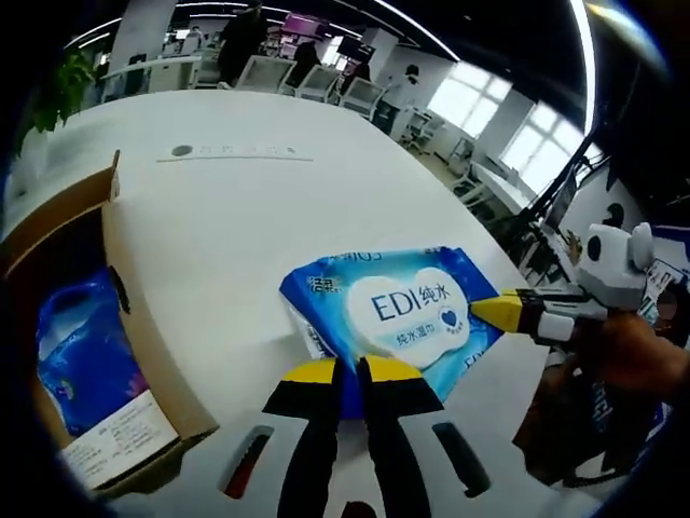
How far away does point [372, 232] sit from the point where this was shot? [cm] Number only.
32.3
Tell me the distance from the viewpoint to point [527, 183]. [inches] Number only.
129.3
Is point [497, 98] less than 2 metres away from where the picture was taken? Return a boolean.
False
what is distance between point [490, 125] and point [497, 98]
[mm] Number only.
740
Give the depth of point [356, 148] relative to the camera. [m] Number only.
0.544
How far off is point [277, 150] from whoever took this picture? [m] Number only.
0.382
